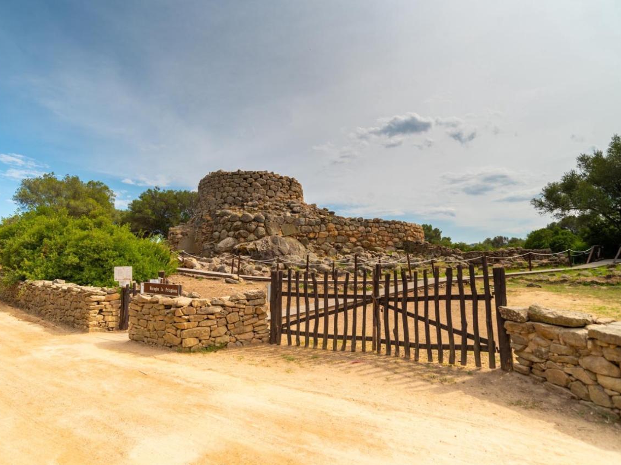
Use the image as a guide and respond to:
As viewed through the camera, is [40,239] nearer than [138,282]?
No

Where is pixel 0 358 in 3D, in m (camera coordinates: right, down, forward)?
(-6.05, 2.46, 6.54)

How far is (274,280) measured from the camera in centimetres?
781

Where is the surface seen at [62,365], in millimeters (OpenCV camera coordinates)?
(-4556, 2442, 6193)

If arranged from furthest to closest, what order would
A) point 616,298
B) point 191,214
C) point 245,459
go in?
point 191,214 > point 616,298 > point 245,459

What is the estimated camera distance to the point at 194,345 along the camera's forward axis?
712 centimetres

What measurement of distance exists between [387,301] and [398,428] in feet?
9.76

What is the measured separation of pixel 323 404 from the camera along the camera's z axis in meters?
4.65

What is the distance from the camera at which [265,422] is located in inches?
161

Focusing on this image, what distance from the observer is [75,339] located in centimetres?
822

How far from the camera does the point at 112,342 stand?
26.3 feet

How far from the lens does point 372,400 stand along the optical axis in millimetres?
4785

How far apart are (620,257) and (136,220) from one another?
38.3 m

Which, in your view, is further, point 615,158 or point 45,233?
point 615,158

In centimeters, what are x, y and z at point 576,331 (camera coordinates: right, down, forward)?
(341, 128, 456)

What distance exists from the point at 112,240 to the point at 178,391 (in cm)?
900

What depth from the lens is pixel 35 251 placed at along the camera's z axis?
13365 millimetres

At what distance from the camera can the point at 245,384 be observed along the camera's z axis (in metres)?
5.34

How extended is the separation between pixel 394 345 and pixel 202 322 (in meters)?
3.95

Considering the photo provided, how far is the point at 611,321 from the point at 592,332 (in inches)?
31.0

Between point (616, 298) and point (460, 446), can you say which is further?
point (616, 298)

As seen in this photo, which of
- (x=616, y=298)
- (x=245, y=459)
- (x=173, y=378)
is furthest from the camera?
(x=616, y=298)

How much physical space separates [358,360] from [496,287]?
2698 millimetres
